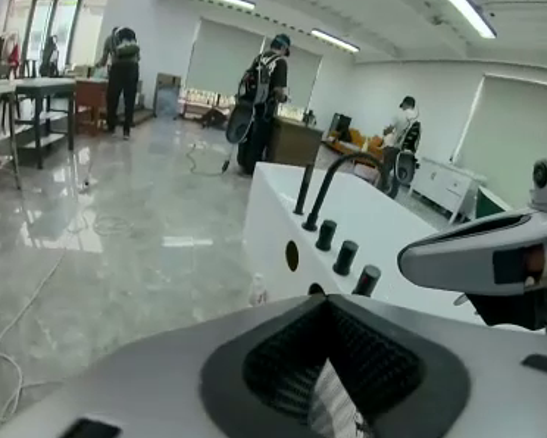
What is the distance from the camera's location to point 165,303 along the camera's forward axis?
102.2 cm

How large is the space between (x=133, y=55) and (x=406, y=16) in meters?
4.105

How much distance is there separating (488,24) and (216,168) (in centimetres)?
364.8

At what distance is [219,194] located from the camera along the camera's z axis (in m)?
2.052

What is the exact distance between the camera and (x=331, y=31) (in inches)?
139.89

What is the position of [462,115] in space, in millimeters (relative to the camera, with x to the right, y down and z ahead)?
(3237, -1774, 2714)

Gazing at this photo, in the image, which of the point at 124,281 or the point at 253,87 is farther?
the point at 253,87

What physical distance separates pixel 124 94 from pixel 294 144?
255.5 cm

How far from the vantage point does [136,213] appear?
1.551 m

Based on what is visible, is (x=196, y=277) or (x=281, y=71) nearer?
(x=196, y=277)

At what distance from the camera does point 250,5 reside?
9.706ft

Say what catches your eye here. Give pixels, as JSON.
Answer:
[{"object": "pale striped cloth", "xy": [337, 410]}]

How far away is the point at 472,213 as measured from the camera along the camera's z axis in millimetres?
2644

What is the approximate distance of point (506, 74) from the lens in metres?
1.833

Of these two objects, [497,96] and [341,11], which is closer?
[497,96]

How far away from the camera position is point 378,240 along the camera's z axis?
0.776 m

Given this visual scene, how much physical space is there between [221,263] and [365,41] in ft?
16.098

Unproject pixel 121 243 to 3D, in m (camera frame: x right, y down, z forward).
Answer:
(-0.920, 0.161, 1.279)
